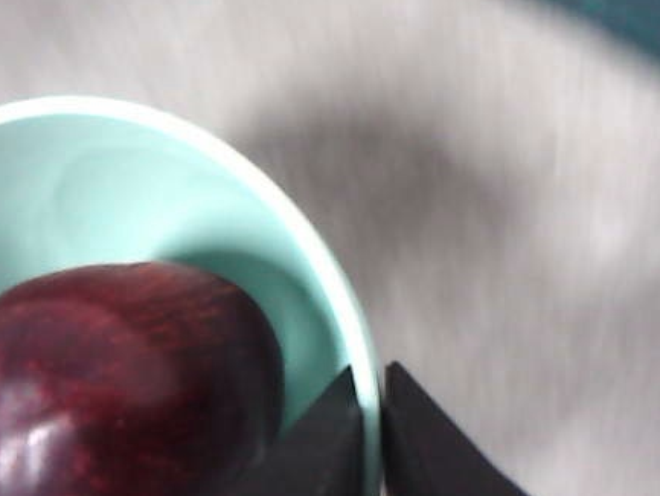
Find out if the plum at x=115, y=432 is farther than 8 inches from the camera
no
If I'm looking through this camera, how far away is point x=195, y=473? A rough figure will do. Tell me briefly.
The camera depth at point x=195, y=473 is 5 inches.
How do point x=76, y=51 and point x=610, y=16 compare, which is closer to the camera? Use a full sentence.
Of point x=610, y=16 and point x=76, y=51, the one nearer the lens is point x=610, y=16.
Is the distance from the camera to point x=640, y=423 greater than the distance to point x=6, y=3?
no
